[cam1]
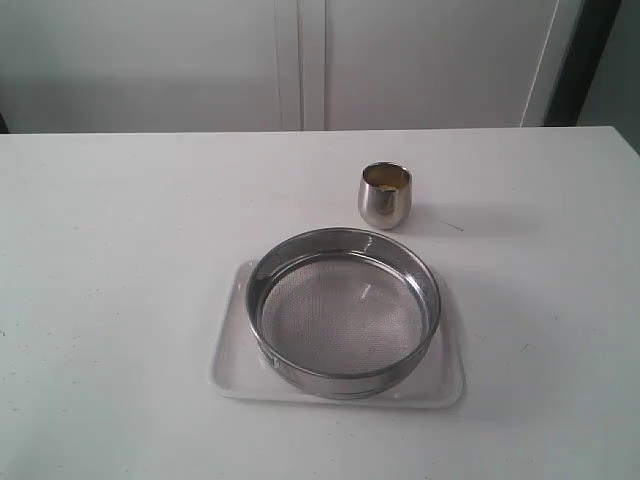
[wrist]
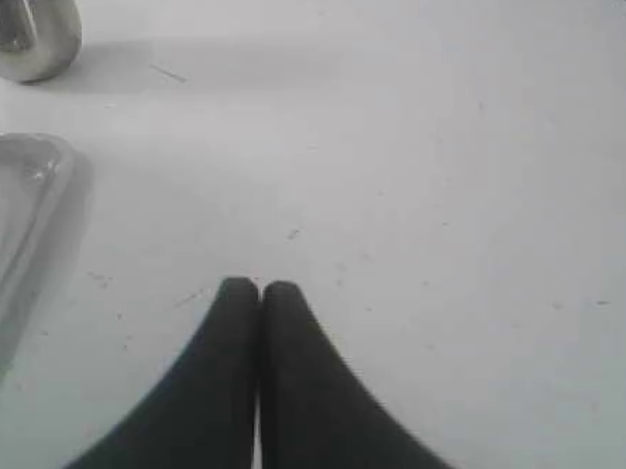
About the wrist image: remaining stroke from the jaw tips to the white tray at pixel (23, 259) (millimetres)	215
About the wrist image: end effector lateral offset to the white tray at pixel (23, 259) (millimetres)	left 121
